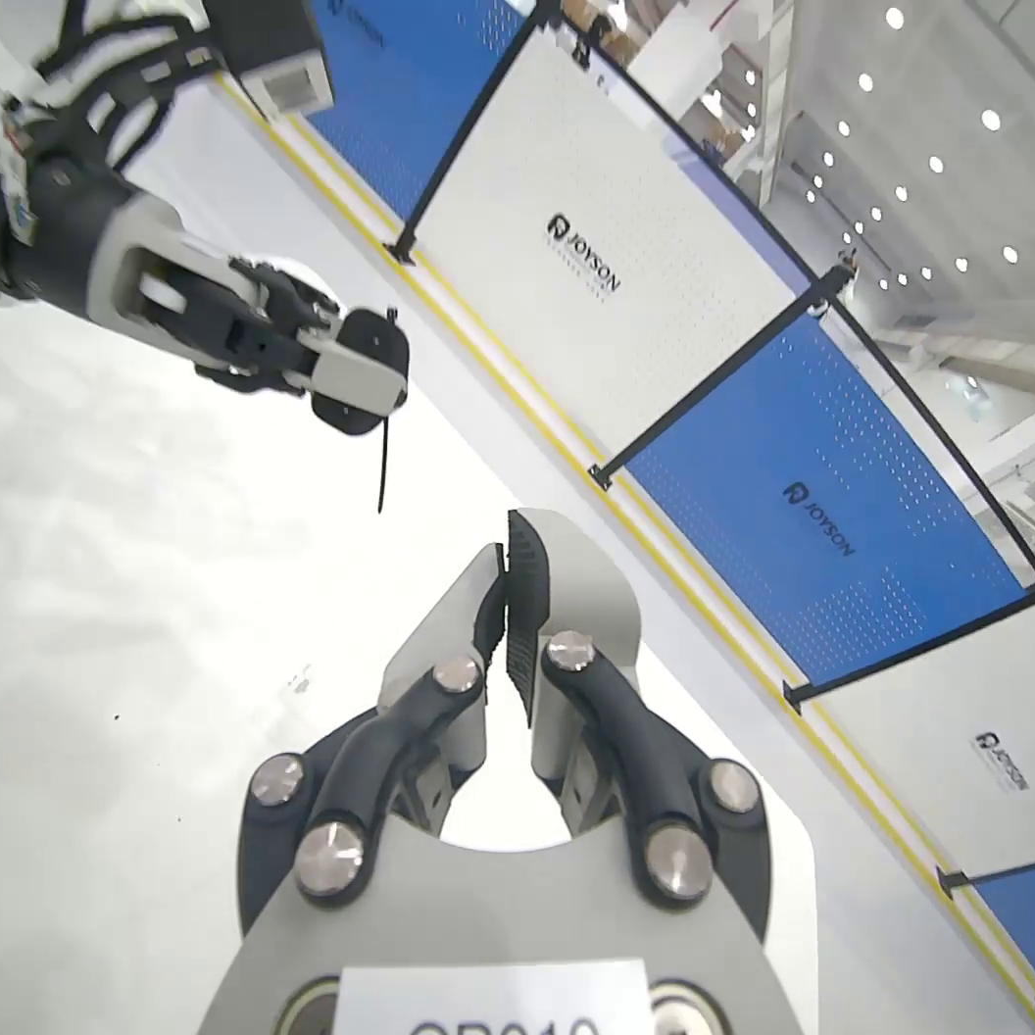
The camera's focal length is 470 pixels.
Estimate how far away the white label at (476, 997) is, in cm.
4.7
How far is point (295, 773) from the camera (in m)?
0.068
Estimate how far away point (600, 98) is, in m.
1.603
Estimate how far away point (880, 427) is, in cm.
170.9
